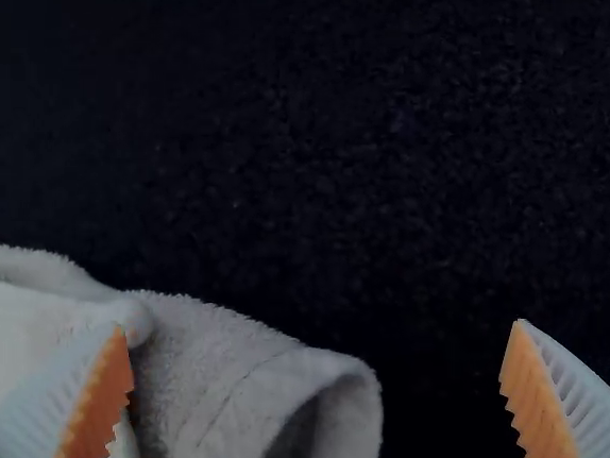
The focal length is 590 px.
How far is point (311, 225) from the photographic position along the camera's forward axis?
0.515 feet

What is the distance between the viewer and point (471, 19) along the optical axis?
0.151 metres

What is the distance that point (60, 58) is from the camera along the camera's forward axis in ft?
0.706

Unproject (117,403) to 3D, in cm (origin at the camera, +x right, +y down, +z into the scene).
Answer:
(-3.8, 3.5, 10.8)

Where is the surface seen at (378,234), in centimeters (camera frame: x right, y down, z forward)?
(1.9, 0.1, 14.9)

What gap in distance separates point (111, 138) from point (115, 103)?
0.014 m

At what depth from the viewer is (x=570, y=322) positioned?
0.126 m

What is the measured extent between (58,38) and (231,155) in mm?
115

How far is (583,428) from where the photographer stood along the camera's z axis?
0.088 metres

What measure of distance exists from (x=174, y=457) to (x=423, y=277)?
0.241 feet

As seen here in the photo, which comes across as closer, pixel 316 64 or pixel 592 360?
pixel 592 360

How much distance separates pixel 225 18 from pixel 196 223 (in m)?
0.070

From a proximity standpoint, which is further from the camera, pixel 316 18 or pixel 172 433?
pixel 316 18

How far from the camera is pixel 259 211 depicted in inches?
6.43

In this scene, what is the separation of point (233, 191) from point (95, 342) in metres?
0.071

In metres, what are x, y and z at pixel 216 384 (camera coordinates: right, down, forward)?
(-0.019, 0.033, 0.120)

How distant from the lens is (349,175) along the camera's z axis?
0.511 feet

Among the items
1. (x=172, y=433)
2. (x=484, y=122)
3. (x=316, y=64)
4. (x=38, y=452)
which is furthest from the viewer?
(x=316, y=64)

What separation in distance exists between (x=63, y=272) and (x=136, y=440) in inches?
2.73

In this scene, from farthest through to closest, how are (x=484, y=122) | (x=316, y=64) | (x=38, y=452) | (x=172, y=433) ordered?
1. (x=316, y=64)
2. (x=484, y=122)
3. (x=172, y=433)
4. (x=38, y=452)

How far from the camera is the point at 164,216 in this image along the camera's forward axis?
17.6 centimetres

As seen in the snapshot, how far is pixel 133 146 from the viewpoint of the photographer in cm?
18.7
